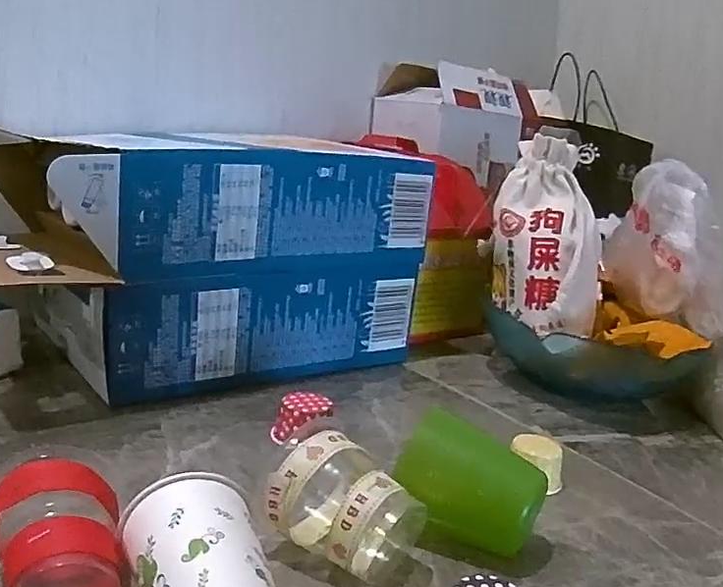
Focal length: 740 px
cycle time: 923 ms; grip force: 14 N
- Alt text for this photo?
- Cups, jars, blue boxes and a bowl of packets sit on a grey surface against a pale wall.
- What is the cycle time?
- The cycle time is 923 ms.
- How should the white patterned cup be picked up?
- Gently, without crushing it
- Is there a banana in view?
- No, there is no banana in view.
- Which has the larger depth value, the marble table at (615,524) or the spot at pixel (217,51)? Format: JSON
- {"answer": "spot at pixel (217,51)"}
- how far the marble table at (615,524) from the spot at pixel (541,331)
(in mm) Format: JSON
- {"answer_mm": 220}
